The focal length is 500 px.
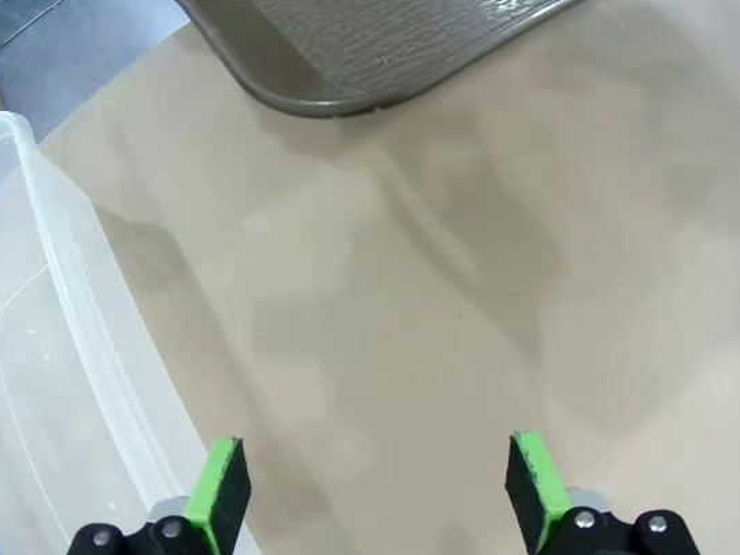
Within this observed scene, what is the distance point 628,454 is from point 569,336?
75 millimetres

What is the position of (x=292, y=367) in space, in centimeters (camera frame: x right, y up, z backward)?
(-4.3, -4.9, -26.6)

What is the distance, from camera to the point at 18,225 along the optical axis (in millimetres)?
312

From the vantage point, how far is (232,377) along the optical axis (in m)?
0.269

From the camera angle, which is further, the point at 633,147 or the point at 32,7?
the point at 32,7

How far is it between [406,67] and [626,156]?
14.8 centimetres

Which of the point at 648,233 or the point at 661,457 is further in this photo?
the point at 648,233

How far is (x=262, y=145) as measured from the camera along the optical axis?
0.296 m

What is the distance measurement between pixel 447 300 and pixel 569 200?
92 millimetres

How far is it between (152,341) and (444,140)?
8.31 inches

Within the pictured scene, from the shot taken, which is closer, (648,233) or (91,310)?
(91,310)

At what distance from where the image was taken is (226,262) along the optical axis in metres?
0.283

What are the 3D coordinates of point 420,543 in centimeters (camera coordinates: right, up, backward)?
(2.6, -14.2, -23.7)

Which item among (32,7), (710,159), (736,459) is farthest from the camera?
(32,7)

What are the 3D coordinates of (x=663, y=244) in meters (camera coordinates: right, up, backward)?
(0.170, 0.020, -0.252)

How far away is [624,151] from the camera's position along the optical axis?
26.6 cm

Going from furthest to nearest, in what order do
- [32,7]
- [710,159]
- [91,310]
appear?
[32,7] → [710,159] → [91,310]

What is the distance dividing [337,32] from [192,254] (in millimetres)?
175

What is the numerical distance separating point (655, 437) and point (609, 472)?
0.033 meters

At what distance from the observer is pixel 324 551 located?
24.2 cm

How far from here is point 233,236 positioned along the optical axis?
11.26 inches

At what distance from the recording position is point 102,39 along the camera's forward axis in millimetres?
1505

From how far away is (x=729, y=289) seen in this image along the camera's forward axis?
240mm
